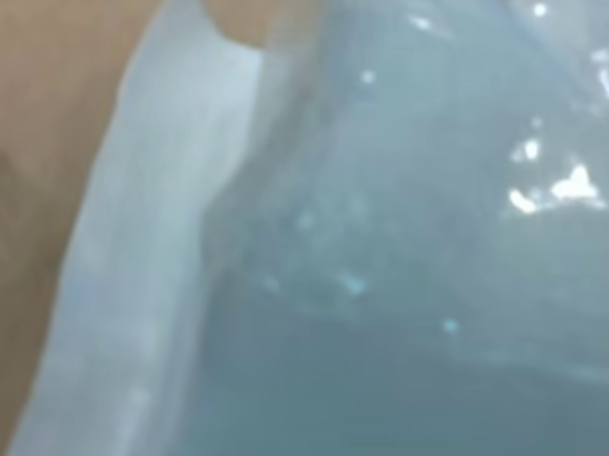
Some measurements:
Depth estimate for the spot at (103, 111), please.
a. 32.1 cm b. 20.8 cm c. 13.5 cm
c
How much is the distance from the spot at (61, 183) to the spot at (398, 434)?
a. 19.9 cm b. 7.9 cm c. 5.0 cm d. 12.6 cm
c
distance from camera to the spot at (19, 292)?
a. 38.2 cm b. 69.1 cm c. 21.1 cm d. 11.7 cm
d
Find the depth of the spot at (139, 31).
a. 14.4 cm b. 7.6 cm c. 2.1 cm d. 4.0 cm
a
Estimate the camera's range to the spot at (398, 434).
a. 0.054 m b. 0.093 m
b
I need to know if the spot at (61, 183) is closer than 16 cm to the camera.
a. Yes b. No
a
